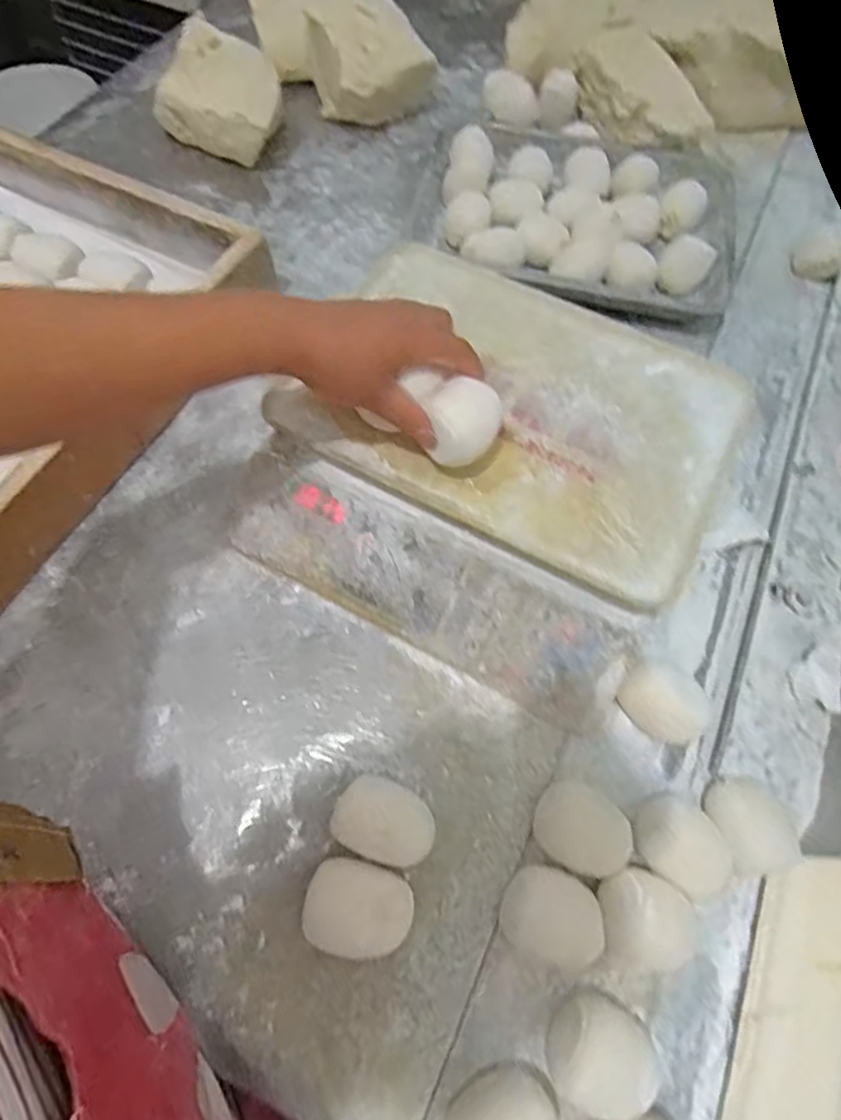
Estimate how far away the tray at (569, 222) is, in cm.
68.5
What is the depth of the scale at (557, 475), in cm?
50.1
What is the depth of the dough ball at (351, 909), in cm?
39.5
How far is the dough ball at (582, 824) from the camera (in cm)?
42.2
